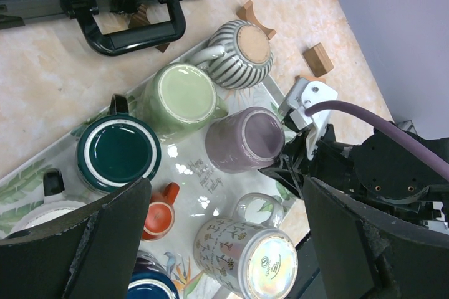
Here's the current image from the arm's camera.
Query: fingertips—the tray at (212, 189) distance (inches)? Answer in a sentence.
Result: From the end effector fingertips to the tray at (212, 189) it is 10.3 inches.
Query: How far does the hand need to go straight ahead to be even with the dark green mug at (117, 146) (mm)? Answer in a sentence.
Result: Depth-wise, along the approach, the dark green mug at (117, 146) lies in front of the fingers by 95 millimetres.
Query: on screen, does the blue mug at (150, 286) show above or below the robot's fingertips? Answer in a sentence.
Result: The blue mug at (150, 286) appears below the robot's fingertips in the picture.
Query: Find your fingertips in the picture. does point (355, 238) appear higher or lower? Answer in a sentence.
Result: In the picture, point (355, 238) appears lower than the fingertips.
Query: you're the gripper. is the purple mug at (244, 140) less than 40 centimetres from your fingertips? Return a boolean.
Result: True
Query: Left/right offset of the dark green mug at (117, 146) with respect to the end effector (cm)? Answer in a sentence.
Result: In the left-right direction, the dark green mug at (117, 146) is displaced from the claw by 10.9 centimetres to the left.
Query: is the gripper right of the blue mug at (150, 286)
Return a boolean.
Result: True
